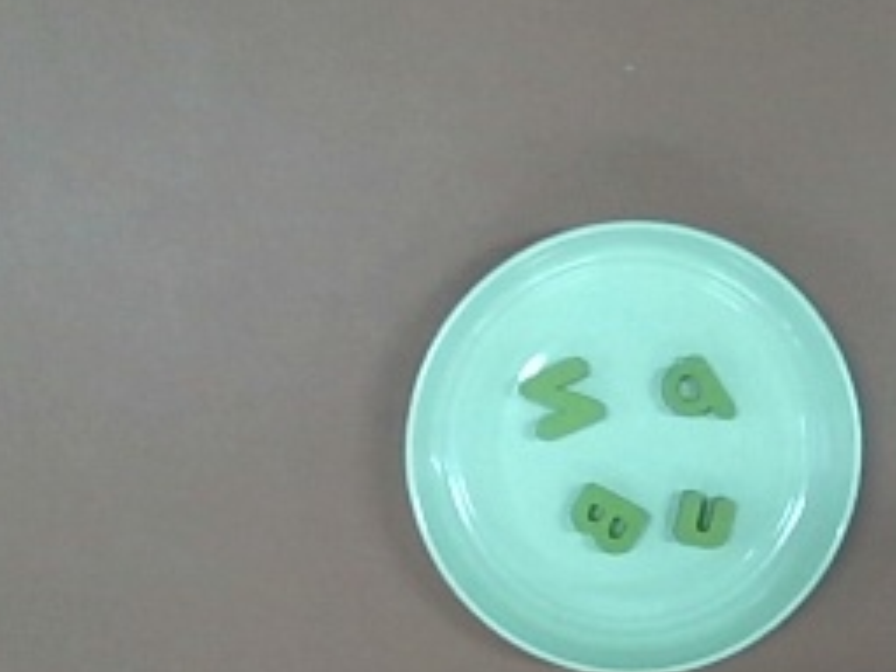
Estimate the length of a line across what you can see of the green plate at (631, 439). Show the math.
Physical size ≈ 19.9 cm
Opposite edges: (407, 448), (859, 448)
Size in the image = 859 - 407 = 452 px
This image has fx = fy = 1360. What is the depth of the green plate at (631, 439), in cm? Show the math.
Distance from the camera = focal length · physical size / size in the image = 1360 · 19.9 / 452 = 59.9 cm
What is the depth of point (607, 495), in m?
0.614
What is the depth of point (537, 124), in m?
0.601
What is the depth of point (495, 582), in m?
0.610
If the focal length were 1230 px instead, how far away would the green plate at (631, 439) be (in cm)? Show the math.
Distance from the camera = focal length · physical size / size in the image = 1230 · 19.9 / 452 = 54.2 cm
